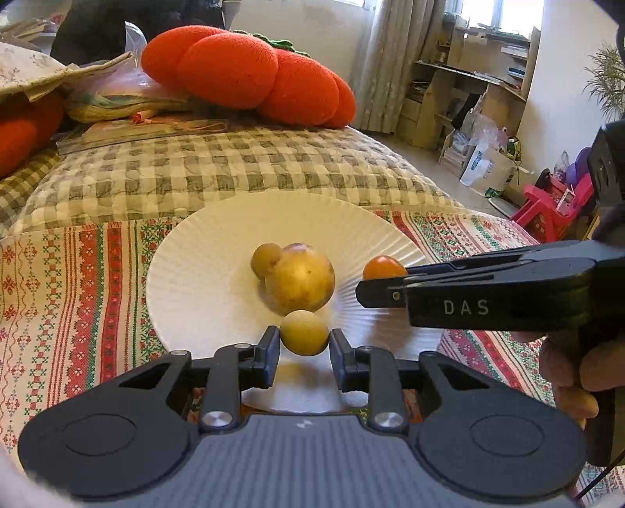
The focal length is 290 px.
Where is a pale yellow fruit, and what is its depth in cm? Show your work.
Pixel: (304, 332)
Endpoints: (294, 353), (314, 314)
Apparent span = sqrt((314 - 294)**2 + (353 - 314)**2) = 44 px
True span ~ 2.3 cm
Distance from the camera = focal length * true span / apparent span = 290 * 2.3 / 44 = 15.2 cm
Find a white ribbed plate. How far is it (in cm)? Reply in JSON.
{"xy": [205, 304], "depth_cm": 19.1}
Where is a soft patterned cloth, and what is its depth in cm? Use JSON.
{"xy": [74, 321], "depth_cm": 18.4}
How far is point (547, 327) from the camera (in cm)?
6.8
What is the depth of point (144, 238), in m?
0.24
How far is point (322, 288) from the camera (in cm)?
20.0
